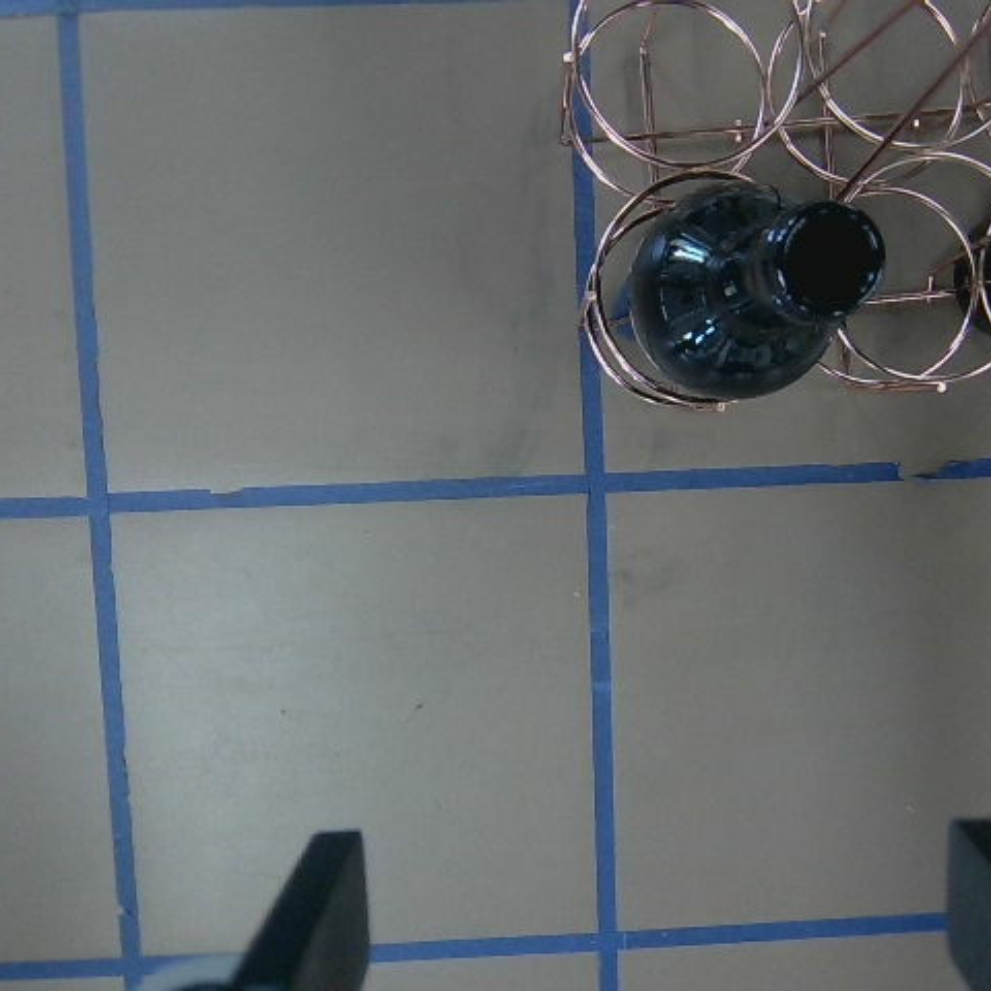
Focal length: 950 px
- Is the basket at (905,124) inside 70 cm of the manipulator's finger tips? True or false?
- true
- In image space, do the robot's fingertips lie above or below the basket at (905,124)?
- below
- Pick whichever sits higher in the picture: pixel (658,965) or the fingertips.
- the fingertips
